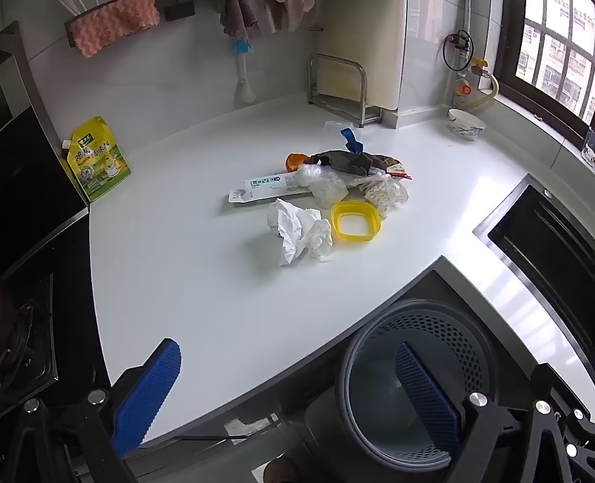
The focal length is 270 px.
Prompt: Quick one: the grey perforated bin at 432,328 nearer the lens than the crumpled tissue at 299,232?
Response: No.

Prompt: distance from camera to the white counter at 184,288 in mm? A rough figure will do. Answer in a sentence.
Response: It's roughly 331 millimeters from the lens.

Prompt: The surface at 180,300 and the dark rag at 345,160: which is further from the camera? Answer in a sentence.
Response: The dark rag at 345,160 sits farther back.

Prompt: Distance from the flat white box at 262,186 to the yellow-green pouch at 99,164 in mm? A rough figure will do. Answer in a sentence.
Response: They're about 406 millimeters apart.

